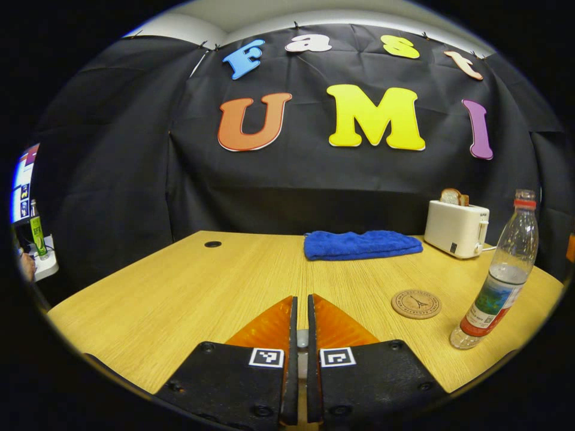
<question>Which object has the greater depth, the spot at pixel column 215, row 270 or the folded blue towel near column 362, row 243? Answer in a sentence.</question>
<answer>I think the folded blue towel near column 362, row 243.</answer>
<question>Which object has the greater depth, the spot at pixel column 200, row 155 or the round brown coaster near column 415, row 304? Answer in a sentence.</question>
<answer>I think the spot at pixel column 200, row 155.</answer>
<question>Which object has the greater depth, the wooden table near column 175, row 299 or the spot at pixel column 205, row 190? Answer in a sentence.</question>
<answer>I think the spot at pixel column 205, row 190.</answer>
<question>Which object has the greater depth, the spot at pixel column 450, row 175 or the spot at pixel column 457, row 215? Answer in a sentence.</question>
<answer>I think the spot at pixel column 450, row 175.</answer>
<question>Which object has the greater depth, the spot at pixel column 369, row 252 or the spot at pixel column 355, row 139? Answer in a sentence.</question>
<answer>I think the spot at pixel column 355, row 139.</answer>
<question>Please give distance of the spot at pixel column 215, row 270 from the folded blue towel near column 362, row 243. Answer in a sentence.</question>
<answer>It's about 14.5 inches.</answer>
